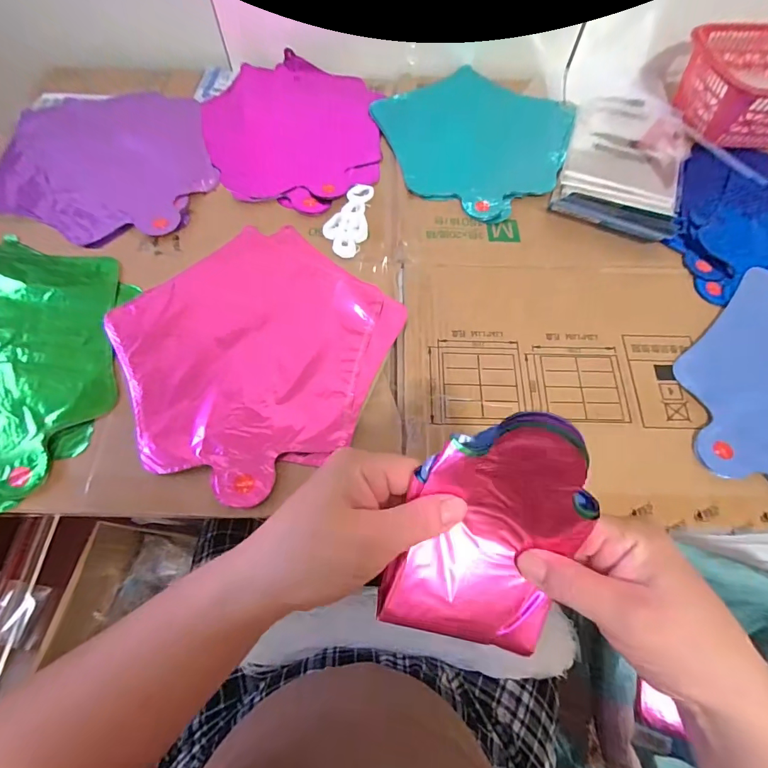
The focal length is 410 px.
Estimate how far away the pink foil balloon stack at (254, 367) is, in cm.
36.7
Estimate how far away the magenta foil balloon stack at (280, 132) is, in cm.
50.4
